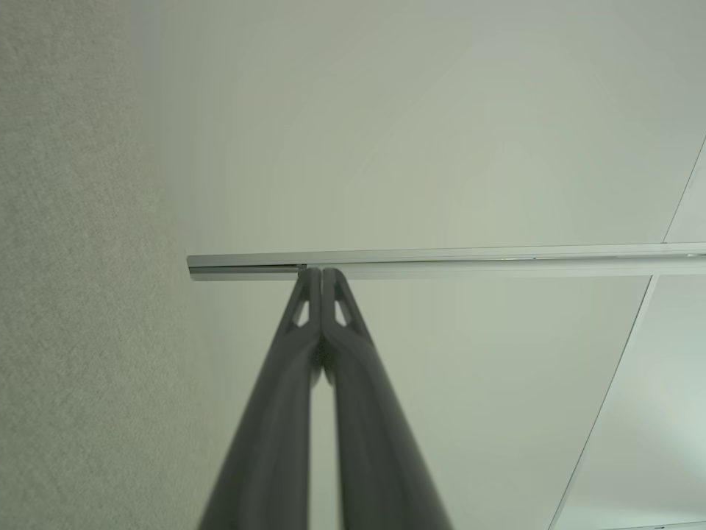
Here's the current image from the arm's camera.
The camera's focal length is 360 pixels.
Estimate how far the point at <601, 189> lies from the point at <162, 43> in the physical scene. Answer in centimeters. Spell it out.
Eighty-six centimetres.
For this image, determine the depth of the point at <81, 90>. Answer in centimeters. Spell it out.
Twenty-three centimetres.
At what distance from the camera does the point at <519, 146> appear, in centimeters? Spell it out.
Sixty-nine centimetres.
